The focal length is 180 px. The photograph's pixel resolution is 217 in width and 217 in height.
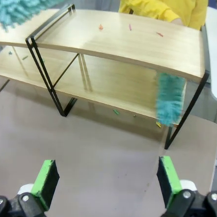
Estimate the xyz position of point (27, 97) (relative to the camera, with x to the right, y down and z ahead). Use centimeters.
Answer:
(-36.7, -5.4, 74.8)

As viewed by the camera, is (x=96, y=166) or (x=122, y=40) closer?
(x=122, y=40)

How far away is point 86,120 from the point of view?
0.66 meters

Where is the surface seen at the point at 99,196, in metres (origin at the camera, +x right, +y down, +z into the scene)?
(-0.027, 0.274, 0.507)

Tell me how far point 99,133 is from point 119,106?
0.18 m

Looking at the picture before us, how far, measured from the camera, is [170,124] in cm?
46.3

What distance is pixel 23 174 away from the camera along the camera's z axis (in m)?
0.55

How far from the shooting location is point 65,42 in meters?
0.38

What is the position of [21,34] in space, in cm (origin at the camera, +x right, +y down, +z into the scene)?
(-24.6, -21.3, 43.7)

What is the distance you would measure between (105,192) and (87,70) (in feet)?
1.32

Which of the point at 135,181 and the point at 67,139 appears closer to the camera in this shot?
the point at 135,181

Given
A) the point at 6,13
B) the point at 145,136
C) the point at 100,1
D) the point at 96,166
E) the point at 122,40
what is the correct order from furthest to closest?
the point at 100,1, the point at 145,136, the point at 96,166, the point at 122,40, the point at 6,13

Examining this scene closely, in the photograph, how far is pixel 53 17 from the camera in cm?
44.1

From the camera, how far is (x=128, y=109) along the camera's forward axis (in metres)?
0.49

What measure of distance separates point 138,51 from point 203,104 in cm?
161.4

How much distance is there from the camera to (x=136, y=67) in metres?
0.58

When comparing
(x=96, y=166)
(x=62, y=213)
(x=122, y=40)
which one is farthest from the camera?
(x=96, y=166)

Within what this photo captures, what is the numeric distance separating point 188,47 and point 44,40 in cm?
34.3

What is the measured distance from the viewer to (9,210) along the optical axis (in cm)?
7.6

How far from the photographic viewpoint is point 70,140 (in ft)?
2.04

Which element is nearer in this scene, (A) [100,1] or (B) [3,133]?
(B) [3,133]

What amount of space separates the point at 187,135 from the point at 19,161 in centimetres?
62.8

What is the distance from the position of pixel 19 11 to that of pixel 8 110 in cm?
58.4
